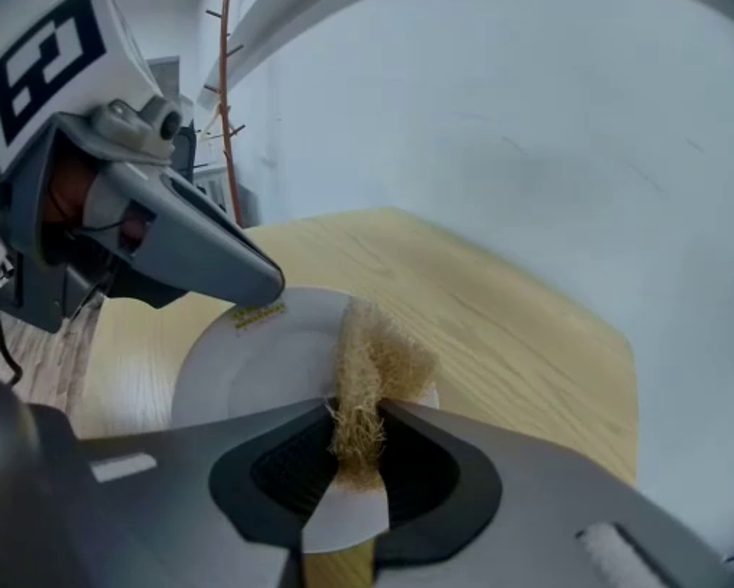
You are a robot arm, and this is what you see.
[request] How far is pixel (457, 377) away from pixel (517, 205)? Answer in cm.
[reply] 32 centimeters
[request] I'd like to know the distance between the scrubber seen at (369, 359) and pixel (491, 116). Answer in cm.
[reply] 43 centimeters
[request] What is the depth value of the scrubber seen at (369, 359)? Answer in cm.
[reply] 11 centimeters
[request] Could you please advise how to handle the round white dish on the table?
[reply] Gently, keeping it level
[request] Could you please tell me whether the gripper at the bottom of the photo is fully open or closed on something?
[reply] It is closed on something, with its jaws pinching a piece of tan, fibrous material.
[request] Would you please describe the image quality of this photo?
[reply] The photo is adequately lit but somewhat soft, with a cool bluish tint on the wall.
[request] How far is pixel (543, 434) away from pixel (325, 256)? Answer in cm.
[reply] 32 centimeters
